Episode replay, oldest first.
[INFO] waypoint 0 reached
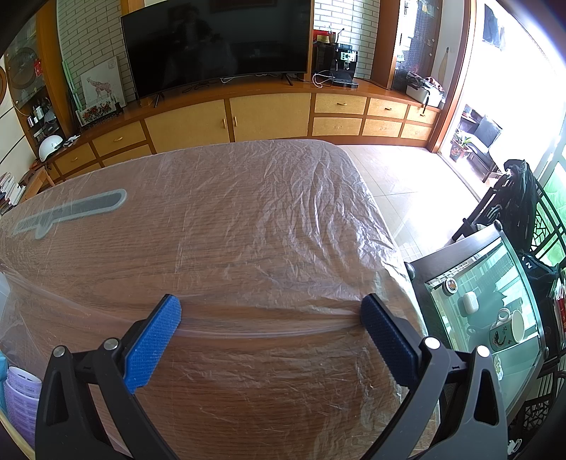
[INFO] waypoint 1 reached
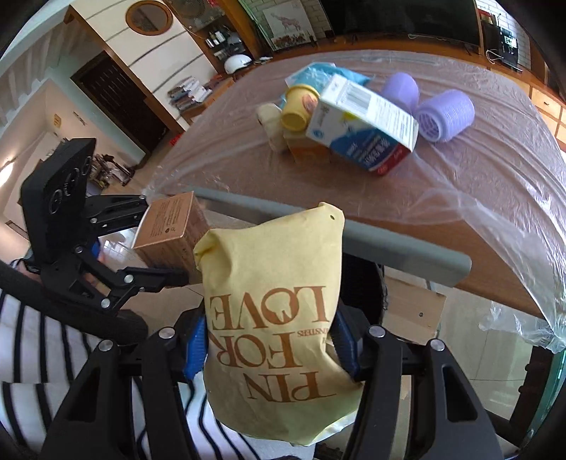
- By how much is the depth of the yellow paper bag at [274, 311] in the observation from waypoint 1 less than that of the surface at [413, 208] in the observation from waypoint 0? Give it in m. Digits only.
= 1.13
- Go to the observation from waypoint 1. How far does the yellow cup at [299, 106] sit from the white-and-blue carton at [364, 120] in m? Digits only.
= 0.06
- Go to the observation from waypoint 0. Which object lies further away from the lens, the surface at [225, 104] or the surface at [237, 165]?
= surface at [225, 104]
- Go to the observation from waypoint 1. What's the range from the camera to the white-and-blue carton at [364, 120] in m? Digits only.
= 0.12
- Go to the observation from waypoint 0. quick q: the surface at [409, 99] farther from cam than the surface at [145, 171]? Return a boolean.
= True
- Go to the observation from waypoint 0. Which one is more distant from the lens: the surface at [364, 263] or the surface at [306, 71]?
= surface at [306, 71]
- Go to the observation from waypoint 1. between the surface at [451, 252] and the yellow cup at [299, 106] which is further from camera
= yellow cup at [299, 106]
